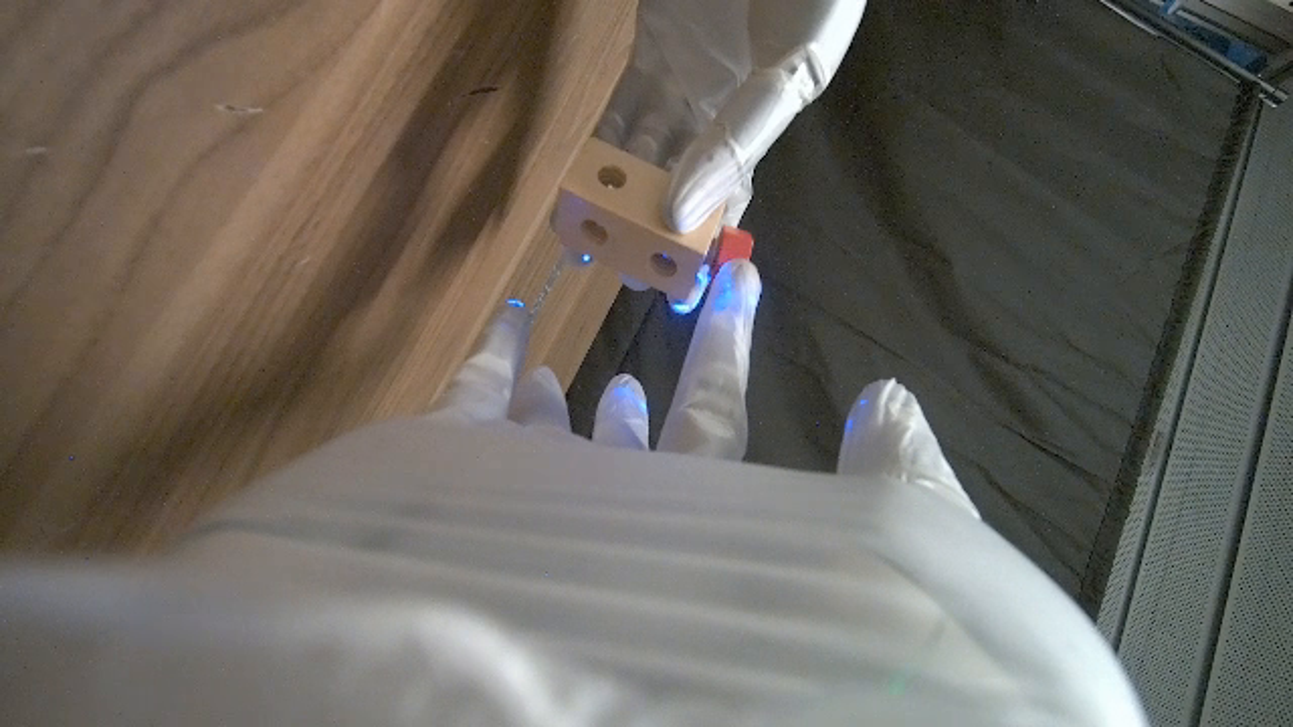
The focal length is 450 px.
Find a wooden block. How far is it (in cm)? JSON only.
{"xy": [609, 225], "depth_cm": 15.9}
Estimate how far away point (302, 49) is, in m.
0.140
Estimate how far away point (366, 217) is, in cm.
19.2
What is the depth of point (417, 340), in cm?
26.3
